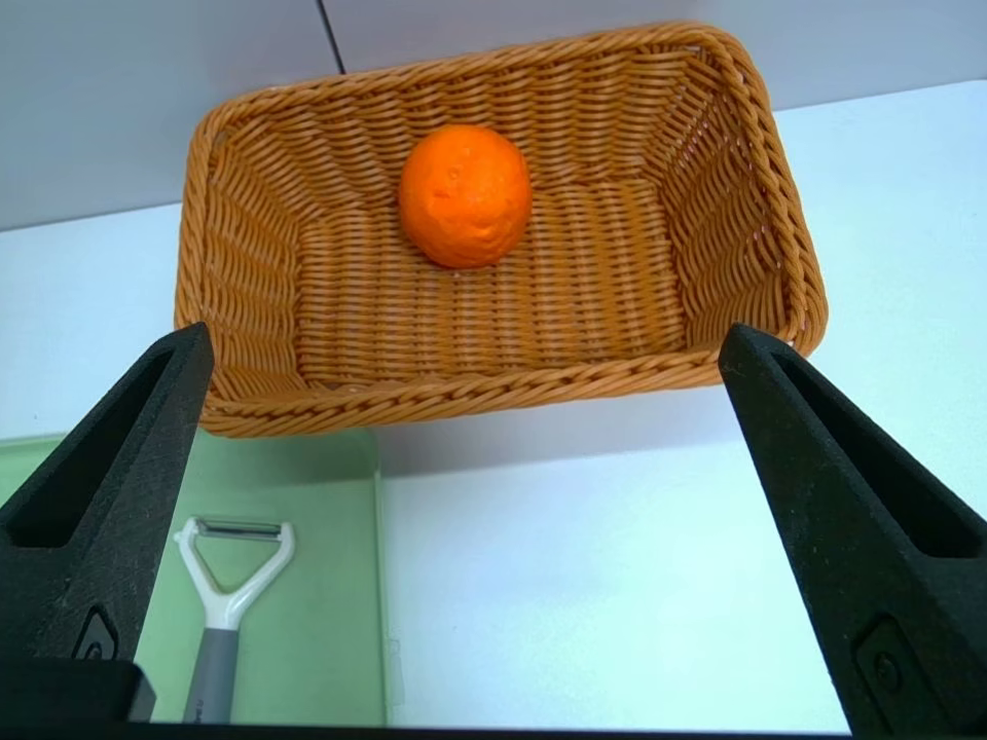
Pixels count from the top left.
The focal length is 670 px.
> Whats the length of the orange basket
Give it in inches. Format: JSON
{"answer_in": 11.6}
> What distance separates the white Y-peeler from the camera (inches)? Format: JSON
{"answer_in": 13.8}
